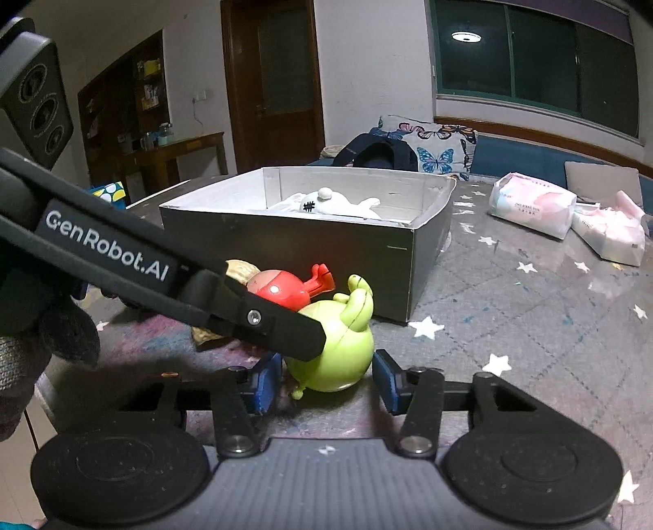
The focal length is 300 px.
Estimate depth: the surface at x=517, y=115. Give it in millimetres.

1652 mm

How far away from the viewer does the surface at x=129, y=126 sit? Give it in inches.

112.2 in

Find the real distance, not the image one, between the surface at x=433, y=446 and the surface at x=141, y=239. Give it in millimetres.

92 mm

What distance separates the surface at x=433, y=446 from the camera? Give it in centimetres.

5.6 cm

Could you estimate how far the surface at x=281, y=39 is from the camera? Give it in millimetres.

1875 mm

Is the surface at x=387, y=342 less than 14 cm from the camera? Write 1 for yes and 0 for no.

0

